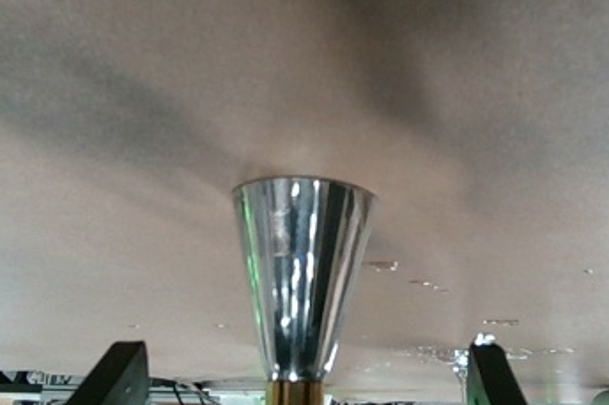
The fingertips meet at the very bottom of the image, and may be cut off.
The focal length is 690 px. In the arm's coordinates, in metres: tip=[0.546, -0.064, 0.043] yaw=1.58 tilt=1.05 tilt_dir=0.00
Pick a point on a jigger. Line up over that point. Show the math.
Jigger: pixel (301, 221)
Spot straight below the gripper: (305, 396)
Offset right in the picture: about -0.002 m
Offset up in the picture: about 0.011 m
Picture right, in the arm's axes = (cos(yaw), sin(yaw)) = (cos(1.58), sin(1.58)) = (-0.009, 1.000)
Picture up, in the arm's axes = (-sin(yaw), cos(yaw)) = (-1.000, -0.009)
Move = offset right * picture right + offset up * picture up = -0.002 * (-0.009, 1.000) + 0.011 * (-1.000, -0.009) = (-0.011, -0.002) m
Goal = tip + move = (0.546, -0.064) + (-0.011, -0.002) = (0.535, -0.066) m
Length of the move = sqrt((-0.011)^2 + (-0.002)^2) = 0.011 m
Lined up already (within 0.02 m)? 0.011 < 0.02, so yes
